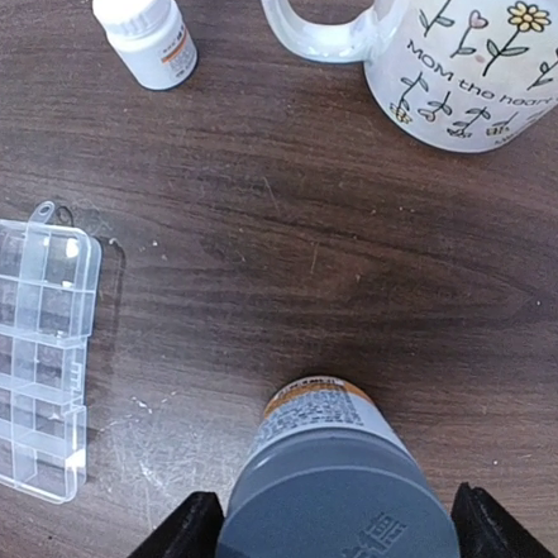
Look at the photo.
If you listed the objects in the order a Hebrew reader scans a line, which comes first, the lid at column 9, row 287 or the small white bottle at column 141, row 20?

the small white bottle

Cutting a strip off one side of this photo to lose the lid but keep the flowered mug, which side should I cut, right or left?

left

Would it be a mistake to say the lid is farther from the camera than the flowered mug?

no

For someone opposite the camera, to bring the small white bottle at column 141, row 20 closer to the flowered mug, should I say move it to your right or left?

left

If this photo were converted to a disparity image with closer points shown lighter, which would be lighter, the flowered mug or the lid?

the flowered mug

